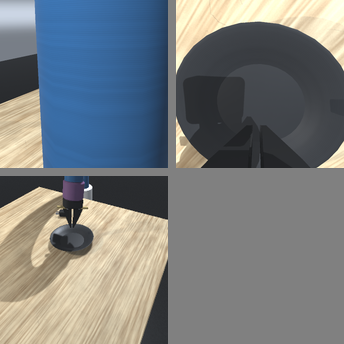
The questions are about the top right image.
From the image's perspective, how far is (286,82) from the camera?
0.425 ft

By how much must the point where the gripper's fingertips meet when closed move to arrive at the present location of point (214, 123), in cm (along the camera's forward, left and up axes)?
(5.5, 4.3, -0.9)

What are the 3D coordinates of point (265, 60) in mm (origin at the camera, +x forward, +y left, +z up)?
(123, -4, 19)

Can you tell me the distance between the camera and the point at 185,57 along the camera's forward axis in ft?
0.371

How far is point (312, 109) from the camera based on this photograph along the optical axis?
0.434 feet

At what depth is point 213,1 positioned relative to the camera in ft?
0.382

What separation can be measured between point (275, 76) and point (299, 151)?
0.077 m

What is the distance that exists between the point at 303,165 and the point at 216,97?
0.104 meters

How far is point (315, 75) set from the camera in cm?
11.5

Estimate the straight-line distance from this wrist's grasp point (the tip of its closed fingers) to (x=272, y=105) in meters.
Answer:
0.048

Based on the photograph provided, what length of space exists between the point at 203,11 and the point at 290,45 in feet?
0.245

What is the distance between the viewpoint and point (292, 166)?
58mm

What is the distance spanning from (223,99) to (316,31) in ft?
0.327

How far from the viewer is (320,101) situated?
125 millimetres

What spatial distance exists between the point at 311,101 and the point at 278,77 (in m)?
0.036

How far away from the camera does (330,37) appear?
11.6 cm

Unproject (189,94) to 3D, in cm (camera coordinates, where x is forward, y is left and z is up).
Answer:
(13.1, 6.2, -0.9)

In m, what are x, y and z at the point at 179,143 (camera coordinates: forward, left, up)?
(0.177, 0.095, -0.071)

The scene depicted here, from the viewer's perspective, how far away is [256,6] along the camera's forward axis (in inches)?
4.50

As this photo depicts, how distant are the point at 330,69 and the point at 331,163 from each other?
11.3cm
